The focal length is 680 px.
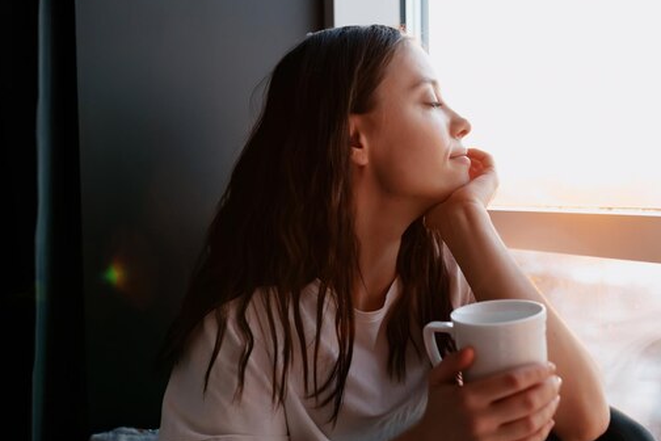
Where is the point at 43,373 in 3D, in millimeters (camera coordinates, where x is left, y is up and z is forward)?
(509, -272, 1236)

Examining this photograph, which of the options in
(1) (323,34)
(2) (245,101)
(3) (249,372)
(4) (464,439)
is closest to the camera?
(4) (464,439)

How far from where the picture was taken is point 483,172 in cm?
112

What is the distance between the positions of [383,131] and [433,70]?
0.14m

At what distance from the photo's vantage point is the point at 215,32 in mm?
1362

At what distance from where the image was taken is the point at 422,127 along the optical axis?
99 centimetres

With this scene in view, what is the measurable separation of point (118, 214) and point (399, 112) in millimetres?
562

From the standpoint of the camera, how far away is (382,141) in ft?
3.30

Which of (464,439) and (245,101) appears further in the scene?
(245,101)

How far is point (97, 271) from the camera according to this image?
1226 mm

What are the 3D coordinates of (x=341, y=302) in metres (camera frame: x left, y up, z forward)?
(-0.02, -0.12, 1.02)

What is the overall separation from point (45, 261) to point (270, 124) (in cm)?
49

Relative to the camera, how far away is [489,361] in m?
0.65

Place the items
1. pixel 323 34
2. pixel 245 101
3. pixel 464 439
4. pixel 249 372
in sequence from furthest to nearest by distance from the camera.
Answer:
pixel 245 101, pixel 323 34, pixel 249 372, pixel 464 439

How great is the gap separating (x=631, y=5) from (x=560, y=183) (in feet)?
1.15

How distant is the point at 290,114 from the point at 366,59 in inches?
5.7

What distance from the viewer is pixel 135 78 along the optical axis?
127cm

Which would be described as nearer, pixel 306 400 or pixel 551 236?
pixel 306 400

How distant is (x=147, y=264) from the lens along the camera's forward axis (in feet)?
4.21

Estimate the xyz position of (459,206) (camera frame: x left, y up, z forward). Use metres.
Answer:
(-0.19, 0.02, 1.00)

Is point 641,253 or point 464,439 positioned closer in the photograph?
point 464,439

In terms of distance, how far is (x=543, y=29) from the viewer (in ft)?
4.30

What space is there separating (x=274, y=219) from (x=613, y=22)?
70cm
